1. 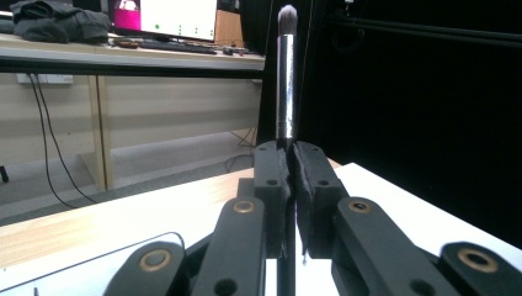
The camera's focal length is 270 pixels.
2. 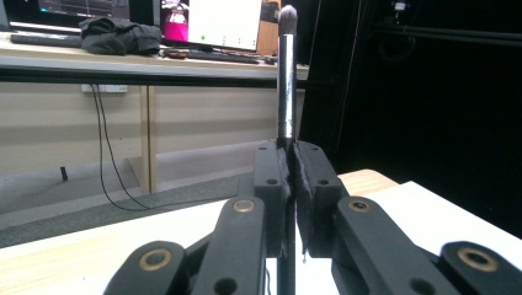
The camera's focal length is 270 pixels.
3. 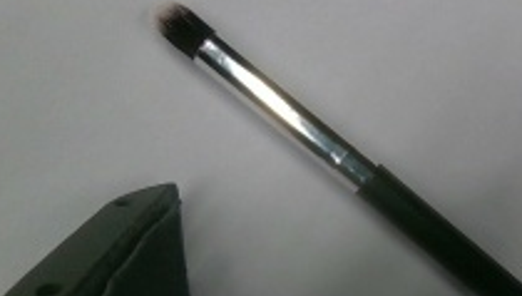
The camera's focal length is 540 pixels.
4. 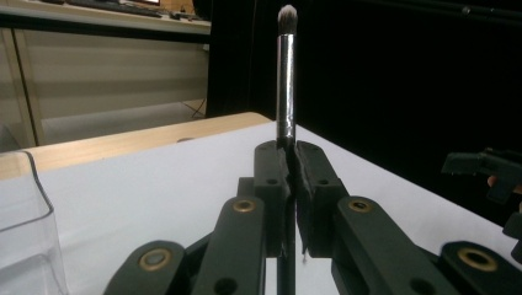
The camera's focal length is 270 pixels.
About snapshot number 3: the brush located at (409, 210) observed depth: 0.11 m
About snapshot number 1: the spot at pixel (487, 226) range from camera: 1.01 m
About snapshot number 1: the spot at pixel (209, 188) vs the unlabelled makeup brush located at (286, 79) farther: the spot at pixel (209, 188)
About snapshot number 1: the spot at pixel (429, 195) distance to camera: 1.16 m
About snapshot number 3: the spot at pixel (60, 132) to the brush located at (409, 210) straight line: 0.07 m
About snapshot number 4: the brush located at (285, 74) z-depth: 0.10 m
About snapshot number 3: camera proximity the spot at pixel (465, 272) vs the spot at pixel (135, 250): the spot at pixel (135, 250)
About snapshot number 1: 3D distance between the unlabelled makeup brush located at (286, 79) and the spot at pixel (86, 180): 1.68 m
